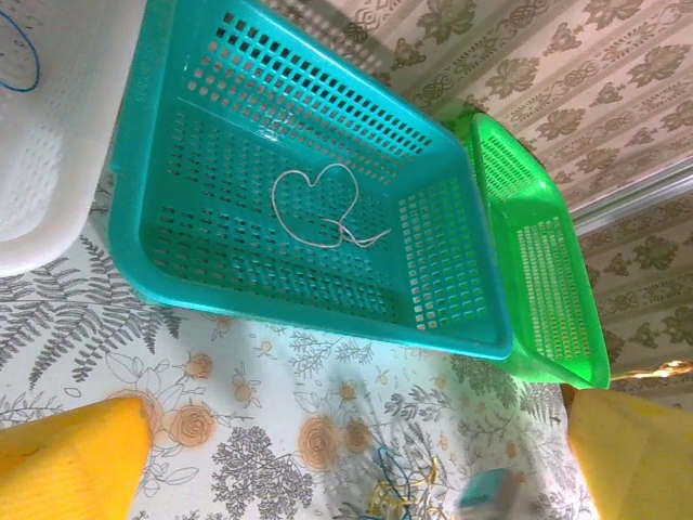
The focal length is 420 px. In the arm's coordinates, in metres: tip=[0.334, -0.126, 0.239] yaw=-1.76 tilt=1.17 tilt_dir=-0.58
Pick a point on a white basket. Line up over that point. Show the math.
White basket: at (64, 141)
Where the gripper would land: (97, 484)
Offset right in the picture ~ -0.079 m
Offset up in the picture ~ 0.143 m
Picture right, in the arm's axes = (cos(yaw), sin(yaw)) = (cos(-1.76), sin(-1.76)) = (-0.188, -0.982)
Picture up, in the arm's axes = (-sin(yaw), cos(yaw)) = (0.982, -0.188)
Move = offset right * picture right + offset up * picture up = -0.079 * (-0.188, -0.982) + 0.143 * (0.982, -0.188) = (0.155, 0.051) m
New position = tip + move = (0.334, -0.126) + (0.155, 0.051) = (0.489, -0.075) m
Length of the move = sqrt(0.155**2 + 0.051**2) = 0.163 m
Already lined up (within 0.02 m)? 0.163 >= 0.02, so no
